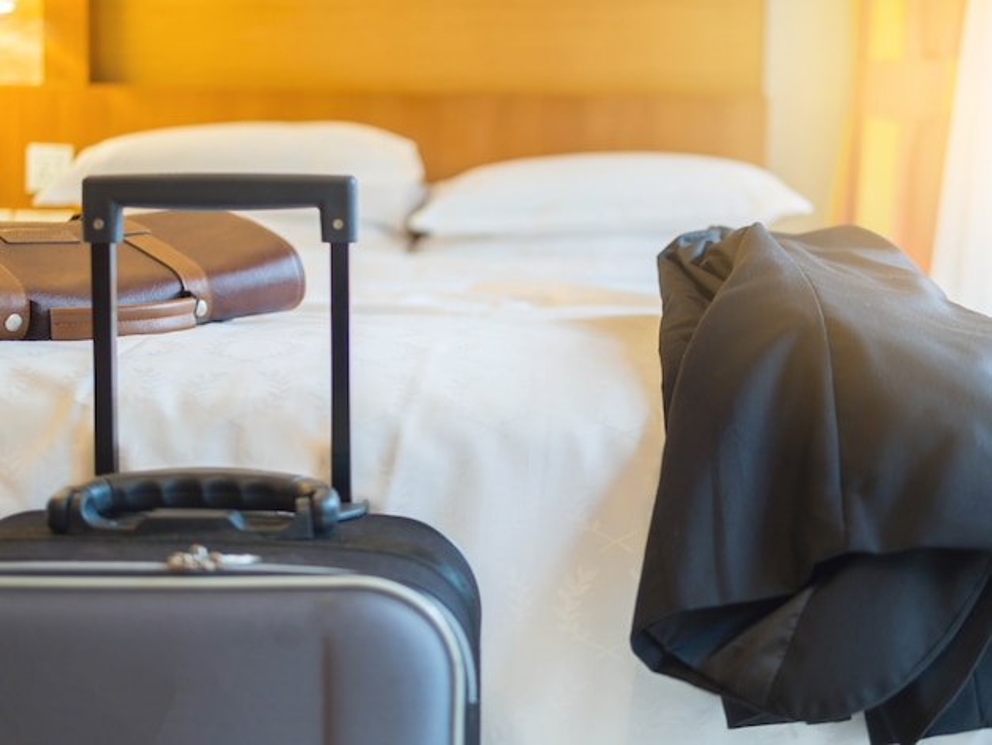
Prompt: How much distance lies between the white pillow at (x=606, y=194) and the suitcase telescoping handle at (x=106, y=324), point to point?
Response: 1.52 metres

Prompt: The white pillow at (x=606, y=194) — depth?
Response: 2.95 metres

Prompt: Work out how far the suitcase telescoping handle at (x=106, y=324) is from the camera's viewpoint.
Response: 1.54 metres

